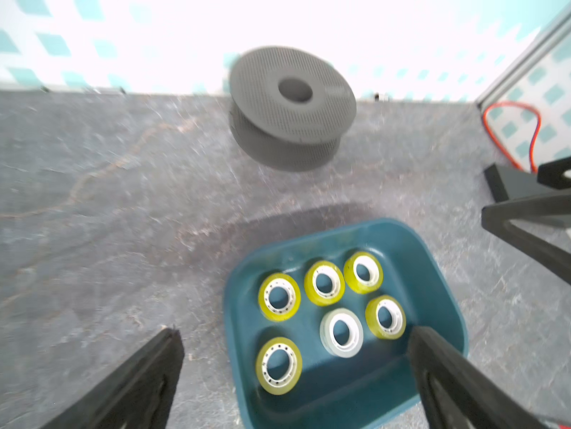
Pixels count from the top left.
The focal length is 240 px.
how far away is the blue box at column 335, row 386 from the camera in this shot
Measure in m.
0.265 metres, roughly.
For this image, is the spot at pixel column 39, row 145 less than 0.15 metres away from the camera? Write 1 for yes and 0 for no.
0
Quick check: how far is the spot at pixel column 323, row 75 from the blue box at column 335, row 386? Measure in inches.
Roughly 16.2 inches.
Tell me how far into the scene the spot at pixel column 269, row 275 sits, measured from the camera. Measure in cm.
The spot at pixel column 269, row 275 sits about 29.9 centimetres away.
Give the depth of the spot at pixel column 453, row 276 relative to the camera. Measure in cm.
About 36.0 centimetres.
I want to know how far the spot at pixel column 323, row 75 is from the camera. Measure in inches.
Somewhere near 15.4 inches.
